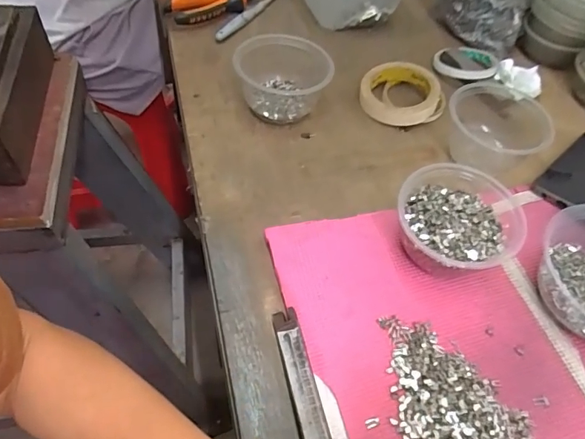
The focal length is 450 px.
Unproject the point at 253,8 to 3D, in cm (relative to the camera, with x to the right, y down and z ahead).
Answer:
(-5.8, -31.5, 67.9)

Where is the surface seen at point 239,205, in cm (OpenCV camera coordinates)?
(-5.5, -1.5, 47.8)

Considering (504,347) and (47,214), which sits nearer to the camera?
(504,347)

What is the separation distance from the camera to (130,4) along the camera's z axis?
871mm

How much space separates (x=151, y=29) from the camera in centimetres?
89.3

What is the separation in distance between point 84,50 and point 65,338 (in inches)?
26.20

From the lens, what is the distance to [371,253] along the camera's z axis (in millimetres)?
441

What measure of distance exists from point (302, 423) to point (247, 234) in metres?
0.192

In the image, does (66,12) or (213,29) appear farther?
(66,12)

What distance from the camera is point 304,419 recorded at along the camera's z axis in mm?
342

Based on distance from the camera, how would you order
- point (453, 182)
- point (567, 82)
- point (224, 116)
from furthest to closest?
point (567, 82) > point (224, 116) > point (453, 182)

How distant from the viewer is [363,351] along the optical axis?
384 mm

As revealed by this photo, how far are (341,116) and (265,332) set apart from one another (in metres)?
0.297

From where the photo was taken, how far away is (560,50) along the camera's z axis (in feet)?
2.112

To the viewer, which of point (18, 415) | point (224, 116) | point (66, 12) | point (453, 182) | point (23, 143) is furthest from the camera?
point (66, 12)

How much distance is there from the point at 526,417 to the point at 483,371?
4.4 cm

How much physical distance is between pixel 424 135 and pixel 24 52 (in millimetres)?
485

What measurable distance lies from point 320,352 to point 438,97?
1.181 ft

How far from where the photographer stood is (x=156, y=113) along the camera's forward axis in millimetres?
1295

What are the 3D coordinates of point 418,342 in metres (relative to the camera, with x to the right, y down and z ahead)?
(0.108, 0.105, 0.388)

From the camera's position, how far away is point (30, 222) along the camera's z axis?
490mm

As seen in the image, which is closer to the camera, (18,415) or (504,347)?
(18,415)

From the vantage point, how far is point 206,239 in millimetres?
453
